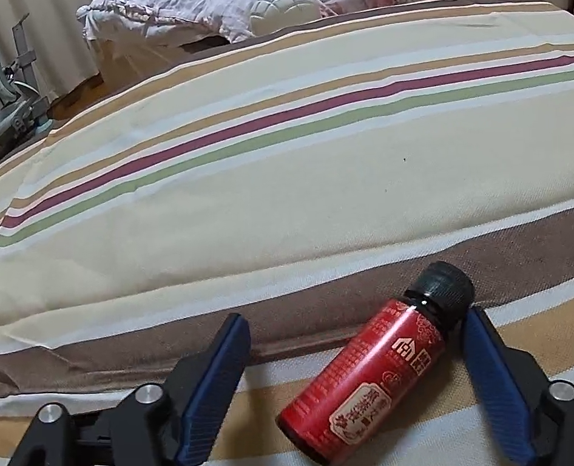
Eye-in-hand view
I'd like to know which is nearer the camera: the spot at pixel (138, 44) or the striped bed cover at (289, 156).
The striped bed cover at (289, 156).
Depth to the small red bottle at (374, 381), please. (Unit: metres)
Around 0.091 metres.
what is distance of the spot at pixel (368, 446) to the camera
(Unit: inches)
Around 3.9 inches.
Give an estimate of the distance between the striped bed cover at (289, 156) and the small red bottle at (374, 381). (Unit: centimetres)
Around 12.8 centimetres.
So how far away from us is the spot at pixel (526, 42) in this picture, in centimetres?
Around 21.4 centimetres.
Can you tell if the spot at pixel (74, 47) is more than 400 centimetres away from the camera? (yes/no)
No.
